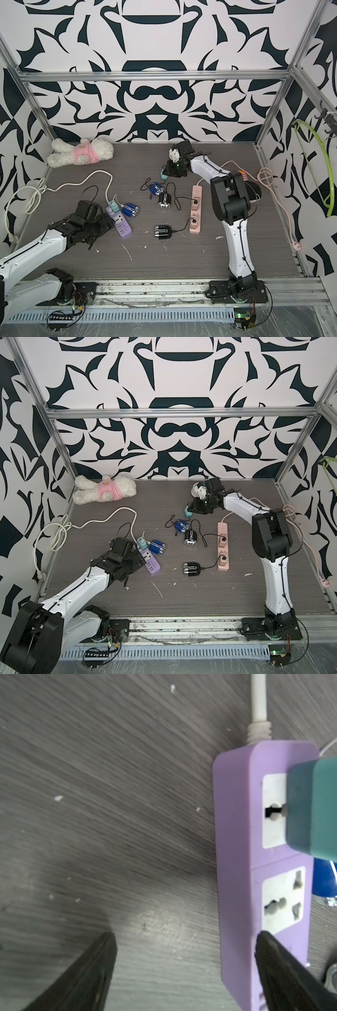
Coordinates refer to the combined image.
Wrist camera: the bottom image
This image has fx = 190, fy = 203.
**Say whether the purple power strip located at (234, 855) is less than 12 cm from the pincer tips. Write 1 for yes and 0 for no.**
1

